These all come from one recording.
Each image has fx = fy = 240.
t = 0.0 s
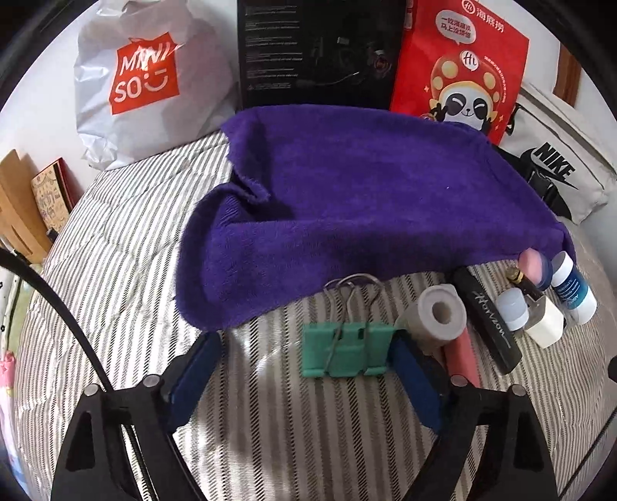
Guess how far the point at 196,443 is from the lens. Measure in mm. 81 mm
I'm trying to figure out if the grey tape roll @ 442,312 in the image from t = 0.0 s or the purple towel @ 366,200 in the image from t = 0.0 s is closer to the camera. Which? the grey tape roll
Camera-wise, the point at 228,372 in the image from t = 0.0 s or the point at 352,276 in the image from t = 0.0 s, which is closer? the point at 228,372 in the image from t = 0.0 s
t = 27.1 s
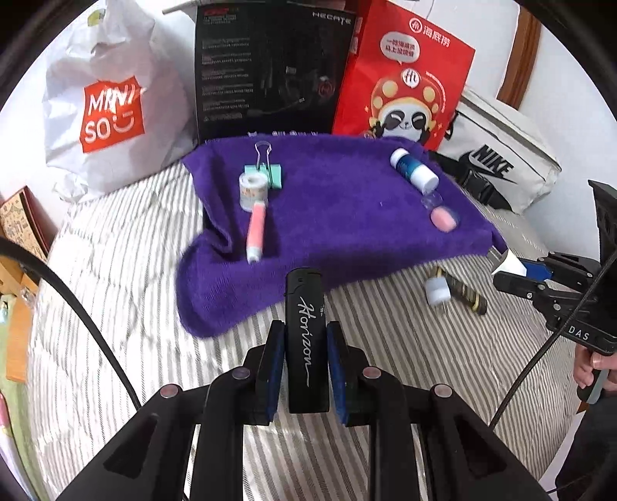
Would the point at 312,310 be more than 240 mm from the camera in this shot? no
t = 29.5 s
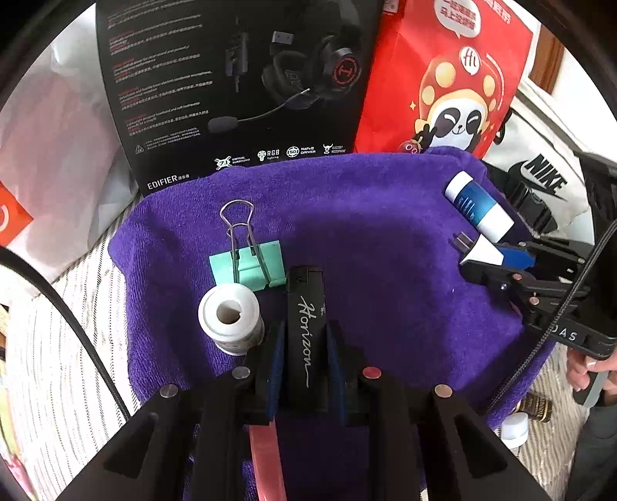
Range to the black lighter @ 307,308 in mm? 121 mm
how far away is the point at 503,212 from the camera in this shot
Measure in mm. 161 mm
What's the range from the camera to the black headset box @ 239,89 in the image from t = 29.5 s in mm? 131 mm
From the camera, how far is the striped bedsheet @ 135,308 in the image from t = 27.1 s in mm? 161 mm
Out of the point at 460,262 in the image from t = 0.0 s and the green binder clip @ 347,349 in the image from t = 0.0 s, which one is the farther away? the point at 460,262 in the image from t = 0.0 s
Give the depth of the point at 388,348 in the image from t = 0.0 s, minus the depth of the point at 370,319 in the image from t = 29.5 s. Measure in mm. -33 mm
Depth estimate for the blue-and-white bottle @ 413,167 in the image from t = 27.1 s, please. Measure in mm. 293 mm
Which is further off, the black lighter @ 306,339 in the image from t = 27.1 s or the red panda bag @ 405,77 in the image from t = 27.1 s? the red panda bag
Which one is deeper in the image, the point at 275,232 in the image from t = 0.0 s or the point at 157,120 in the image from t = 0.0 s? the point at 157,120 in the image from t = 0.0 s
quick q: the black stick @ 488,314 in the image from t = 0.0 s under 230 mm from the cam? yes
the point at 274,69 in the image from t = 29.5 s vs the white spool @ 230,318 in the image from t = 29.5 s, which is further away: the point at 274,69 in the image from t = 29.5 s
